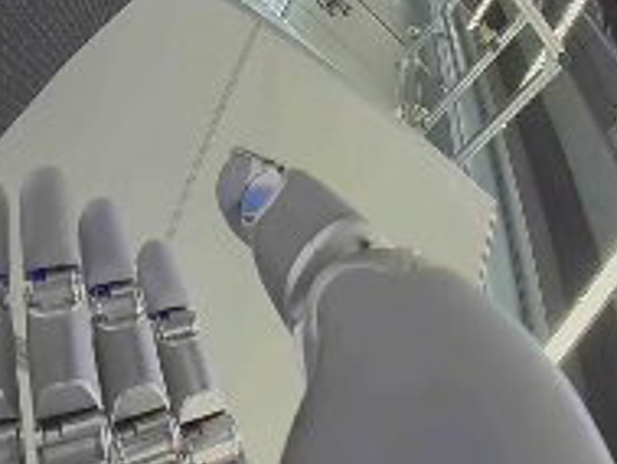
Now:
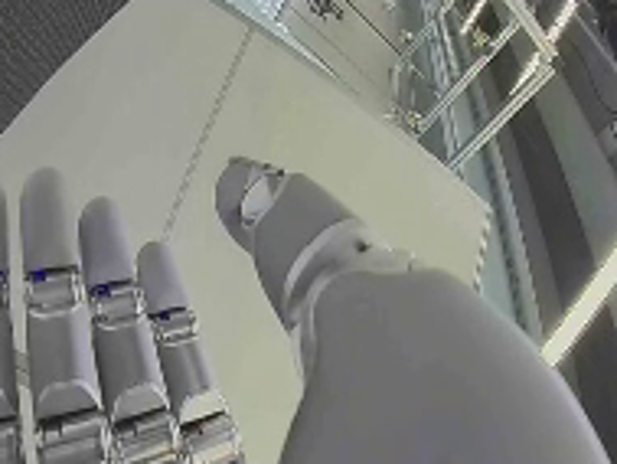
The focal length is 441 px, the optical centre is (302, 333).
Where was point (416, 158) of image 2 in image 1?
[422, 153]
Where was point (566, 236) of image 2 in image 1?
[572, 233]
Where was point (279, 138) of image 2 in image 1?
[285, 133]
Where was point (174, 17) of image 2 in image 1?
[181, 12]
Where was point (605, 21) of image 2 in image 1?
[609, 16]
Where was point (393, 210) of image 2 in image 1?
[399, 205]
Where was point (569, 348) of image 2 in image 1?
[573, 344]
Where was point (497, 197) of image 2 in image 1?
[504, 194]
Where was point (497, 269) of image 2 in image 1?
[503, 267]
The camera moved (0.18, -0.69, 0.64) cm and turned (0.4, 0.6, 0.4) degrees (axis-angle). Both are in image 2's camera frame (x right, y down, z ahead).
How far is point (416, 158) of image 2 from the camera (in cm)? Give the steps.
Match in image 1: (422, 153)
Lens distortion: too large to triangulate
Estimated depth ≈ 122.6 cm
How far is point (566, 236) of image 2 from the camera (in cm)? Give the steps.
Match in image 1: (572, 233)
Lens distortion: too large to triangulate
Estimated depth ≈ 215.2 cm
